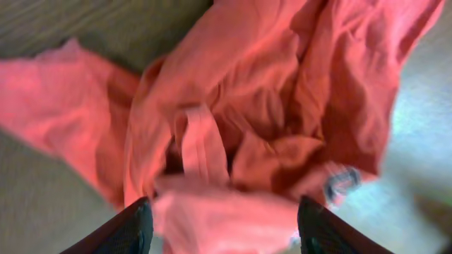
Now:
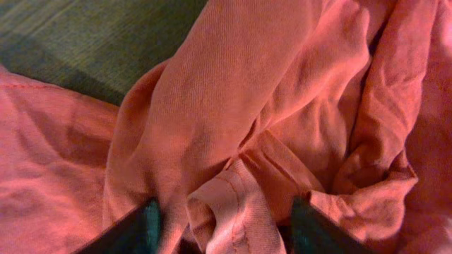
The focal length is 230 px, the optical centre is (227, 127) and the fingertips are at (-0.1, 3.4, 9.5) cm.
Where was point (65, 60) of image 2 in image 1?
[112, 47]
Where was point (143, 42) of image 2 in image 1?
[158, 42]
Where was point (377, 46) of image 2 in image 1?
[303, 58]
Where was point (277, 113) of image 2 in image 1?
[234, 88]
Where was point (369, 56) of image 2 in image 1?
[297, 63]
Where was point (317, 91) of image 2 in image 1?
[261, 81]
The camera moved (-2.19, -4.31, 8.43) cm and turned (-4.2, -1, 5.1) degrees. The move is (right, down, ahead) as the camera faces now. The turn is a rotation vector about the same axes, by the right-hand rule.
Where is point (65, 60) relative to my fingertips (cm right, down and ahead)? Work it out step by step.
Same point in image 1: (112, 47)
Lens distortion: small
Without the rotation = (112, 47) rotated by (4.2, 1, -5.1) degrees = (106, 39)
Disparity in x = 106 - 65 = 41 px
Pixels from centre = 106 - 227 = -121 px
Depth = (focal length * move right - pixels from centre * move ahead) / disparity = (230 * (-2.19) - (-121) * 8.43) / 41 = (-503.7 - (-1020.03)) / 41 = 516.33 / 41 = 12.6 cm
Right of the camera = (x - centre x) * depth / focal length = (65 - 227) * 12.6 / 230 = -8.9 cm
Down from the camera = (y - centre y) * depth / focal length = (60 - 127) * 12.6 / 230 = -3.7 cm
Offset = (right, down, depth) - fingertips = (-8.9, -3.7, 12.6) - (-0.1, 3.4, 9.5) = (-8.8, -7.1, 3.1) cm
Would the fingertips close on that exact spot? no
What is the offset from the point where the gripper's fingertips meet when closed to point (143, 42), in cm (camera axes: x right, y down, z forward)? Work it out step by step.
Same point in image 1: (158, 42)
Lens distortion: small
Without the rotation = (158, 42) rotated by (4.2, 1, -5.1) degrees = (152, 29)
Disparity in y = 29 - 42 = -13 px
Pixels from centre = 29 - 127 = -98 px
Depth = (focal length * move down - pixels from centre * move ahead) / disparity = (230 * (-4.31) - (-98) * 8.43) / (-13) = (-991.3 - (-826.14)) / (-13) = -165.16 / (-13) = 12.7 cm
Right of the camera = (x - centre x) * depth / focal length = (143 - 227) * 12.7 / 230 = -4.6 cm
Down from the camera = (y - centre y) * depth / focal length = (42 - 127) * 12.7 / 230 = -4.7 cm
Offset = (right, down, depth) - fingertips = (-4.6, -4.7, 12.7) - (-0.1, 3.4, 9.5) = (-4.5, -8.1, 3.2) cm
Would the fingertips close on that exact spot? no
